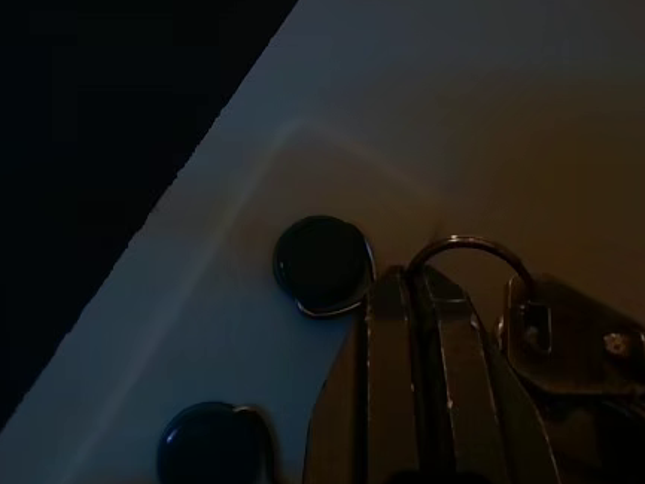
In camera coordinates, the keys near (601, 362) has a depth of 10.5 cm.
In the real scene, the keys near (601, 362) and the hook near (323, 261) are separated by 5.5 cm, point to point.
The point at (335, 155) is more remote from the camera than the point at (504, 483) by 6.9 cm.
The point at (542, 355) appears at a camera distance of 10.6 cm.
